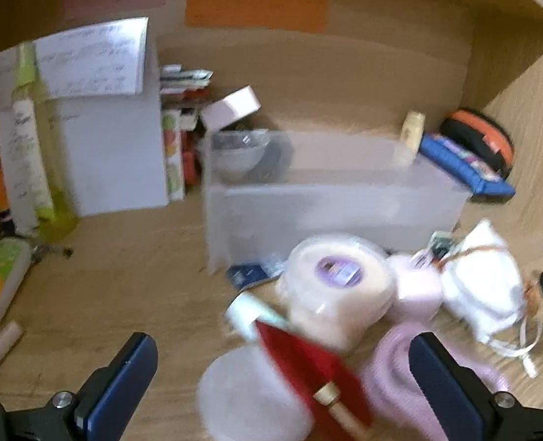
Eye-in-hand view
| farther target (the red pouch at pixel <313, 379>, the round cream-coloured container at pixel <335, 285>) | round cream-coloured container |
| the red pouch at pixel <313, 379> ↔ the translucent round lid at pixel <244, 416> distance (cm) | 4 |
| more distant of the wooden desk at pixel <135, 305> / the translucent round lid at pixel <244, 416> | wooden desk |
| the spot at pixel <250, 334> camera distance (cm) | 18 |
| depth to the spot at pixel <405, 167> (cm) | 37 |
